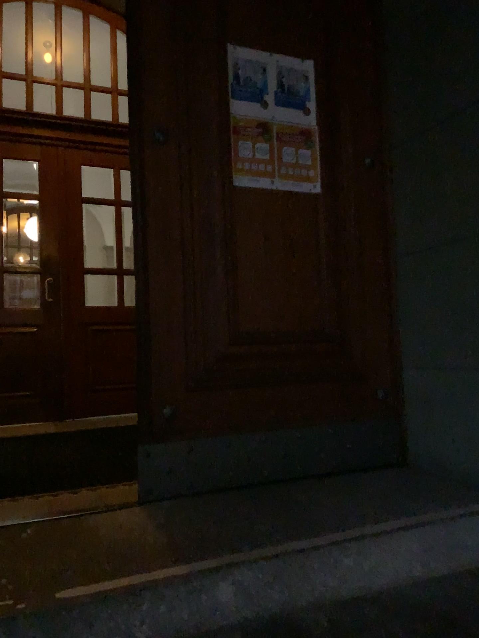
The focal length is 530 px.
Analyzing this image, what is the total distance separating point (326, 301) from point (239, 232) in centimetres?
50

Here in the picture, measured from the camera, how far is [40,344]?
16.1ft

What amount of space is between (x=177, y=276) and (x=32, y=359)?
333 cm

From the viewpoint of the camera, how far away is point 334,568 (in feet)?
4.90

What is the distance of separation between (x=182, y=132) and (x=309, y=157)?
580mm

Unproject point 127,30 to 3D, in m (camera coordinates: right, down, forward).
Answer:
(-0.44, -1.11, 2.07)

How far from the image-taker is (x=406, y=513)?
168 centimetres

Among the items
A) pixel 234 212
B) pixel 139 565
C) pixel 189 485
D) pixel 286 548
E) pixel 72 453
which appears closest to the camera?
pixel 139 565

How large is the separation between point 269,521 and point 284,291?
95cm

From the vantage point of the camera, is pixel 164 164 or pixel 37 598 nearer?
pixel 37 598

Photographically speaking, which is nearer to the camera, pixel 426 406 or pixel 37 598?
pixel 37 598

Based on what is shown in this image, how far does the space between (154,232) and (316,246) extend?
2.38 ft

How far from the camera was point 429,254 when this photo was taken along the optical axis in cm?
225

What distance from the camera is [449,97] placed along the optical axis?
212 cm

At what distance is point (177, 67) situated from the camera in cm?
215

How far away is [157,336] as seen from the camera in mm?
2018

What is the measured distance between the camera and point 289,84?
7.68ft

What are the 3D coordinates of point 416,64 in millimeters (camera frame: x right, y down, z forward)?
(777, -1079, 2305)

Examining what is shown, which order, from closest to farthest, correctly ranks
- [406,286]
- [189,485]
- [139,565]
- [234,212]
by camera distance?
[139,565] < [189,485] < [234,212] < [406,286]

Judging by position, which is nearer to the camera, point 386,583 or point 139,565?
point 139,565

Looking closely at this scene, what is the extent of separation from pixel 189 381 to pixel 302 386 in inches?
19.6

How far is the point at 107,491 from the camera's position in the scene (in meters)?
2.18

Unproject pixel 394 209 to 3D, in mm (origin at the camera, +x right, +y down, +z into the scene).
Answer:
(727, -480, 2467)
